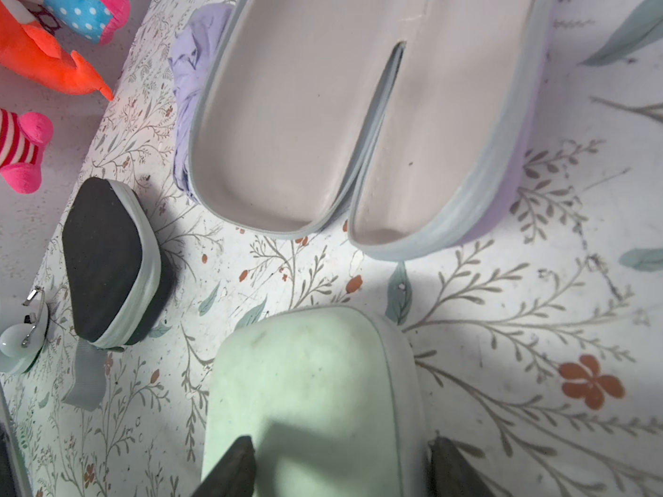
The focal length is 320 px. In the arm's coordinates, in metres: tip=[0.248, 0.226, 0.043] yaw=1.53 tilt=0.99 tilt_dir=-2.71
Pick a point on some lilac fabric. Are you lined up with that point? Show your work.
Lilac fabric: at (194, 50)
Going straight down, the gripper lands at: (344, 457)
Gap right in the picture ≈ -0.108 m
Gap up in the picture ≈ 0.225 m
Picture right, in the arm's axes = (cos(yaw), sin(yaw)) = (cos(1.53), sin(1.53)) = (0.041, 0.999)
Picture up, in the arm's axes = (-sin(yaw), cos(yaw)) = (-0.999, 0.041)
Move = gap right × picture right + gap up × picture up = -0.108 × (0.041, 0.999) + 0.225 × (-0.999, 0.041) = (-0.229, -0.099) m
Goal = tip + move = (0.248, 0.226) + (-0.229, -0.099) = (0.019, 0.127) m
Distance to move = √((-0.229)² + (-0.099)²) = 0.249 m
Lined up (within 0.02 m)? 0.249 ≥ 0.02, so no
